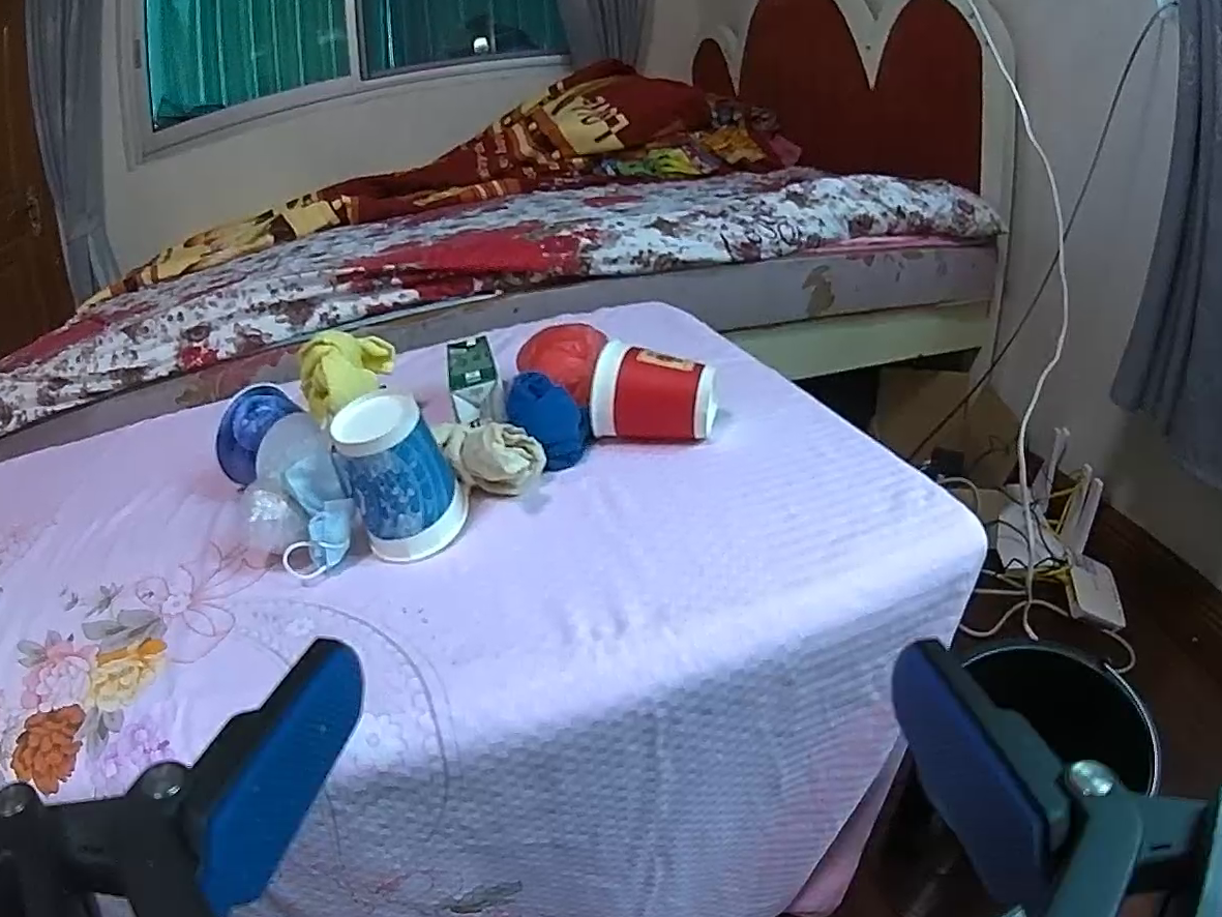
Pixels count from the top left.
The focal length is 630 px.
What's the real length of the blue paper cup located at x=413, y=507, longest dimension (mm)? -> around 102 mm
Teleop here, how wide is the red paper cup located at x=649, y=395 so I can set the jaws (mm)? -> around 85 mm
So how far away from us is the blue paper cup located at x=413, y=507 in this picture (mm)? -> around 352 mm
